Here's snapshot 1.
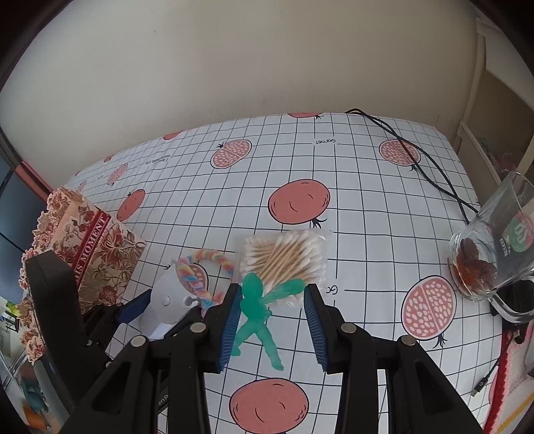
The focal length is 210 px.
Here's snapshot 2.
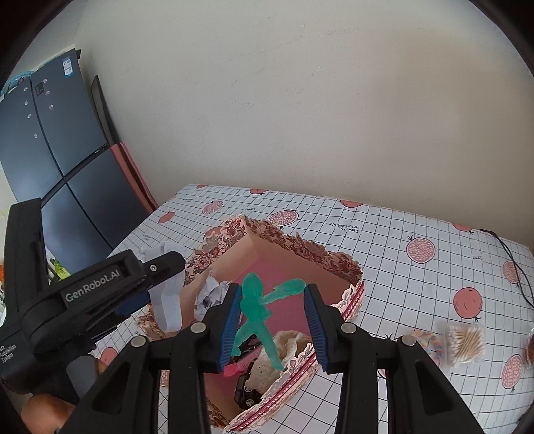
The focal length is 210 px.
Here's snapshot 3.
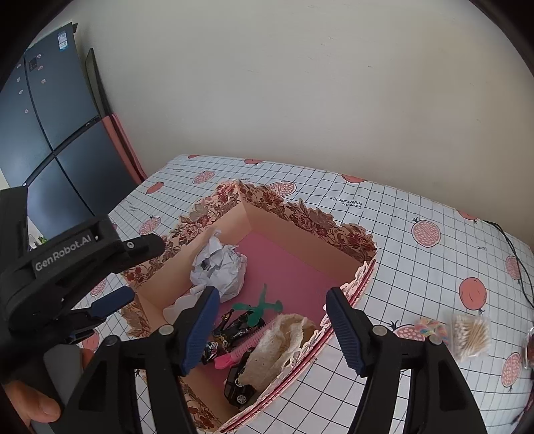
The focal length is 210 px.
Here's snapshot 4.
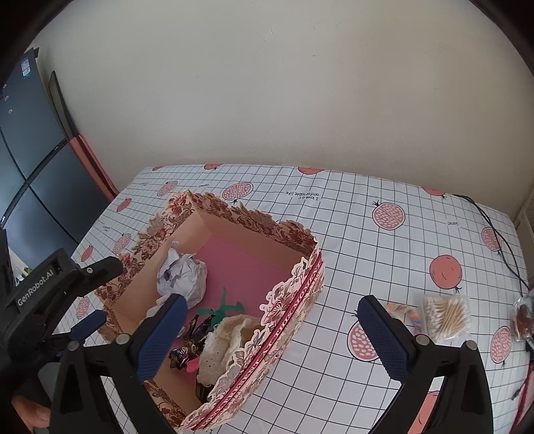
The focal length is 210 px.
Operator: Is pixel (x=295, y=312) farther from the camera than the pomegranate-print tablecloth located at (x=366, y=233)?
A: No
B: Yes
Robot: A
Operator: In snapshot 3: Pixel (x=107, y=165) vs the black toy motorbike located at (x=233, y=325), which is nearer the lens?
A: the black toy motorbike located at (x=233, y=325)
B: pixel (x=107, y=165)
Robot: A
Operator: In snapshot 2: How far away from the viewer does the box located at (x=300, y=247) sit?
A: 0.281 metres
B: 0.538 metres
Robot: A
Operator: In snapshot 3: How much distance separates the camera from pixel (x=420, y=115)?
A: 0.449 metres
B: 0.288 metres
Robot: B
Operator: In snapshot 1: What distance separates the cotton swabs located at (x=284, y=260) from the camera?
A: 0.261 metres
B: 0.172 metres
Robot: B
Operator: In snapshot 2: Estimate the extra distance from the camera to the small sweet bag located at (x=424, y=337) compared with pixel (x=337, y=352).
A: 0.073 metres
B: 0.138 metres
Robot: B
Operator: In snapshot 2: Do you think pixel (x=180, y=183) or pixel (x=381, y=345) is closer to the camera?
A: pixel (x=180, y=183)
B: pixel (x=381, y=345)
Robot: B
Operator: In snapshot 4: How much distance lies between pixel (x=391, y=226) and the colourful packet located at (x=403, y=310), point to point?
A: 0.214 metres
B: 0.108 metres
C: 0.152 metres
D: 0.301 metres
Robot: C
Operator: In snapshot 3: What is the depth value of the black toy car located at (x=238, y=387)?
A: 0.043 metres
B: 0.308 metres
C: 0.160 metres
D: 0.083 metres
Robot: C
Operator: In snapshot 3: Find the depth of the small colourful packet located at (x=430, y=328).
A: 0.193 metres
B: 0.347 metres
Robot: A
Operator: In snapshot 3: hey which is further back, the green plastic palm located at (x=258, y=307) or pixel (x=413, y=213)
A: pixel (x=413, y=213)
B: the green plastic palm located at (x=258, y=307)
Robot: A
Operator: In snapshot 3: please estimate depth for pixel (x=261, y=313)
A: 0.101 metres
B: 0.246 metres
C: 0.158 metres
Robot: B
